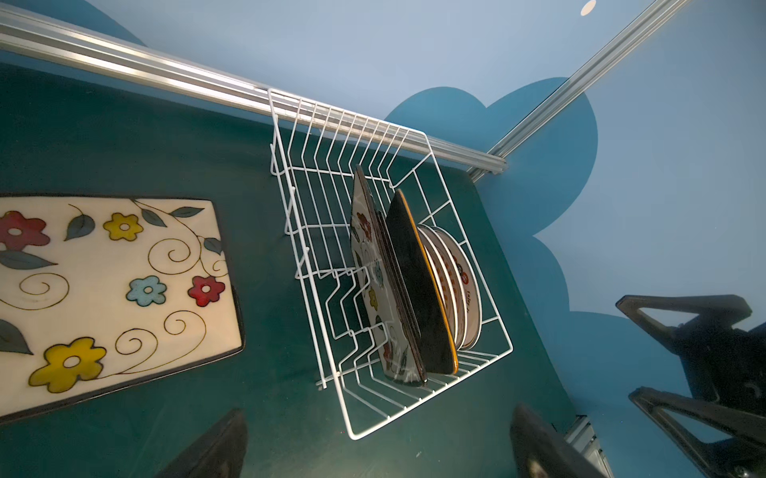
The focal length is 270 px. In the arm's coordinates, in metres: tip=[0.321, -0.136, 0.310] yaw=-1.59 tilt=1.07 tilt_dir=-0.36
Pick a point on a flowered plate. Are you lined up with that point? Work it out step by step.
Flowered plate: at (118, 309)
Where the gripper would land if it went straight down: (243, 424)
Gap right in the image: about -0.148 m
Gap up in the image: about 0.102 m
Image right, in the arm's axes = (cos(yaw), sin(yaw)) = (cos(-1.59), sin(-1.59)) = (-0.019, -1.000)
Image up, in the arm's axes = (-sin(yaw), cos(yaw)) = (1.000, -0.019)
Move = gap right * image right + gap up * image up = -0.148 * (-0.019, -1.000) + 0.102 * (1.000, -0.019) = (0.105, 0.146) m
Goal = tip + move = (0.321, -0.136) + (0.105, 0.146) = (0.426, 0.010) m
Length of the move = sqrt(0.105^2 + 0.146^2) = 0.180 m
Lined up (within 0.02 m)? 0.180 >= 0.02, so no
